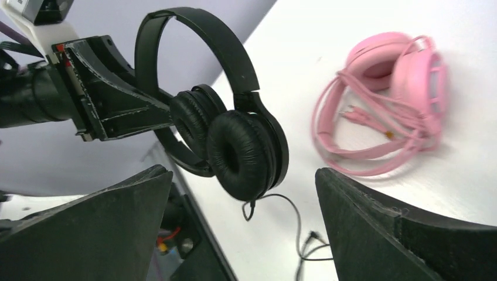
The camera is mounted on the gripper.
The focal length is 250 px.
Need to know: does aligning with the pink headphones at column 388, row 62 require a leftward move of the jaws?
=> no
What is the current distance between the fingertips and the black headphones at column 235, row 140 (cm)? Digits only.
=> 3.1
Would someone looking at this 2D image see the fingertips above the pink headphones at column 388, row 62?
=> no
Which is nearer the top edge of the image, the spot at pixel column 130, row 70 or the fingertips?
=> the spot at pixel column 130, row 70
